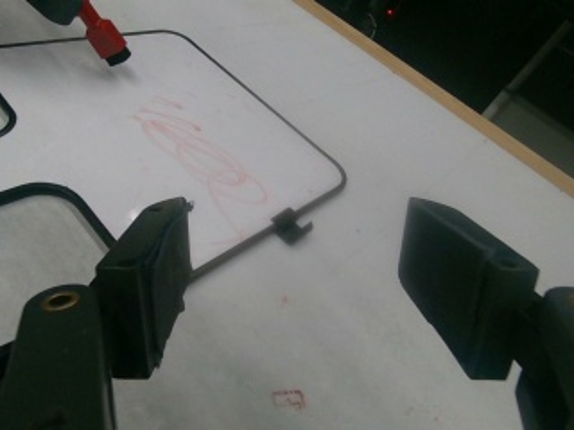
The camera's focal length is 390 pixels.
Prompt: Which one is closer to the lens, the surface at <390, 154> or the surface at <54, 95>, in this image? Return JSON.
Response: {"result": "surface at <54, 95>"}

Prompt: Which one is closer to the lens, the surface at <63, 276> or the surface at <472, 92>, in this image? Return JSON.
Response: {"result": "surface at <63, 276>"}

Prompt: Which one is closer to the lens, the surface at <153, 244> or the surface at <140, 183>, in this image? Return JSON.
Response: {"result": "surface at <153, 244>"}

